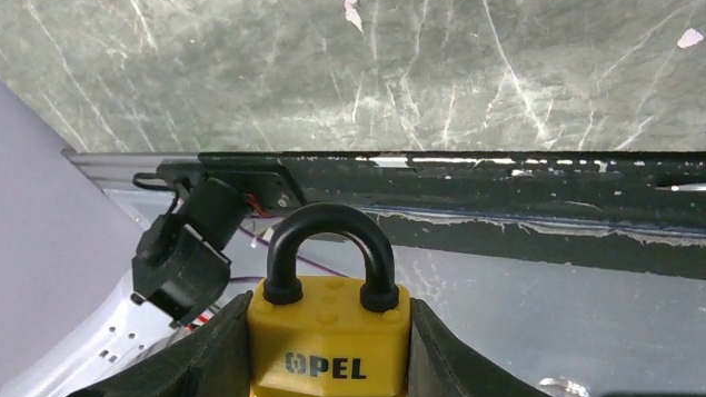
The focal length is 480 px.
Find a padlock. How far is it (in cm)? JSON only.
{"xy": [327, 321], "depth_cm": 12.2}
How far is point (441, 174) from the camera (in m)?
0.378
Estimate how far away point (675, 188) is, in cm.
28.9
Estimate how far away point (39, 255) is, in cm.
65.3
